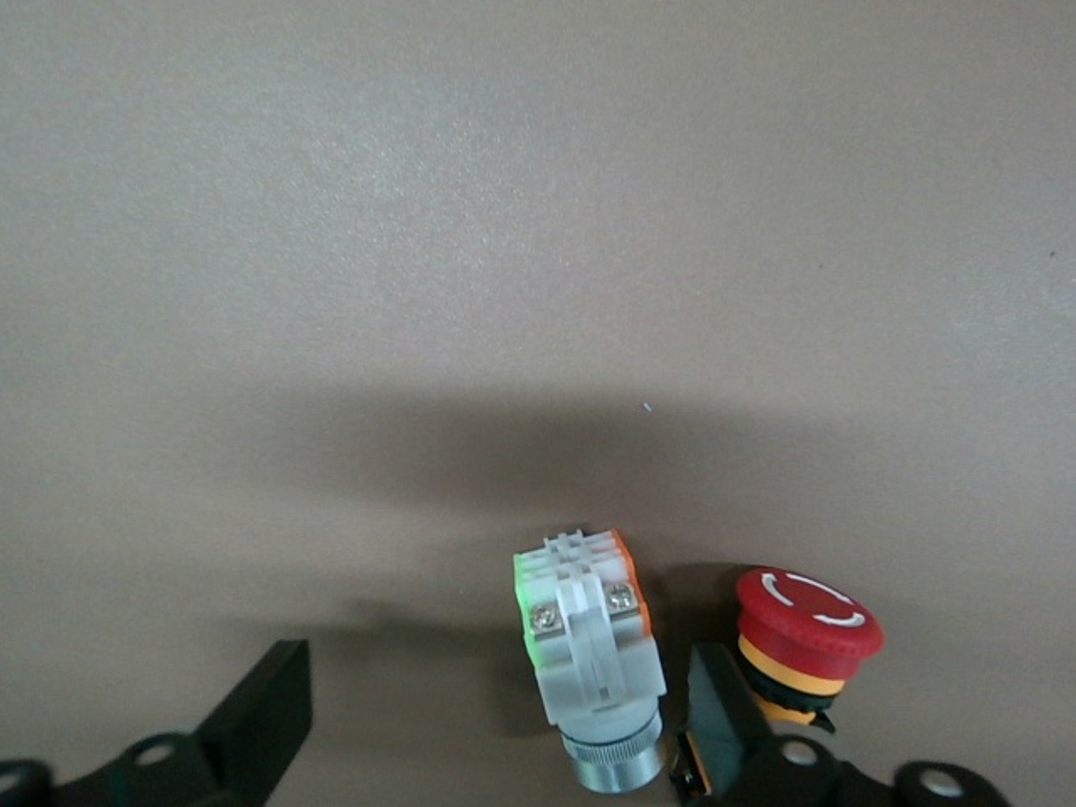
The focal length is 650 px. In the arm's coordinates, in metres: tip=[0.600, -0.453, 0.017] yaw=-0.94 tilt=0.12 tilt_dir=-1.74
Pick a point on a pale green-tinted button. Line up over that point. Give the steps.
Pale green-tinted button: pixel (585, 648)
Going straight down, the gripper lands at: (500, 609)
Gap right in the picture: about 0.020 m
Gap up in the picture: about 0.004 m
Picture right, in the arm's axes = (cos(yaw), sin(yaw)) = (cos(-0.94), sin(-0.94)) = (0.590, -0.808)
Picture up, in the arm's axes = (-sin(yaw), cos(yaw)) = (0.808, 0.590)
Move = gap right * picture right + gap up * picture up = 0.020 * (0.590, -0.808) + 0.004 * (0.808, 0.590) = (0.015, -0.014) m
New position = tip + move = (0.600, -0.453) + (0.015, -0.014) = (0.615, -0.467) m
Distance to move = sqrt(0.015^2 + (-0.014)^2) = 0.021 m
Already lined up (within 0.02 m)? 0.021 >= 0.02, so no
